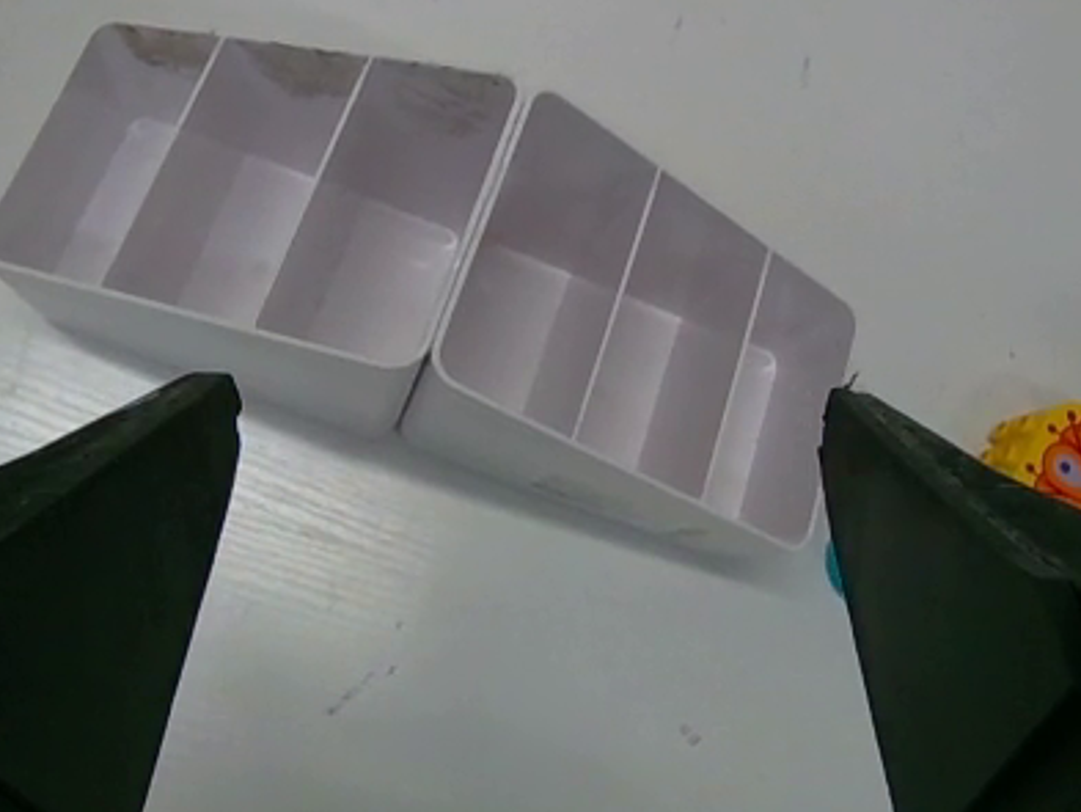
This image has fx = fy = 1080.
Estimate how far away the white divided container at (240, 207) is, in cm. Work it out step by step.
Actual span ≈ 15.7 cm
Edge pixels: (49, 116), (458, 265)
Span in the image = √((458 − 49)² + (265 − 116)²) = 435 px
Distance = focal length × actual span / span in the image = 1080 × 15.7 / 435 = 39.0 cm
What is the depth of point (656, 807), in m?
0.399
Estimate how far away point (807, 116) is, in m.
0.498
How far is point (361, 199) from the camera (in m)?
0.430
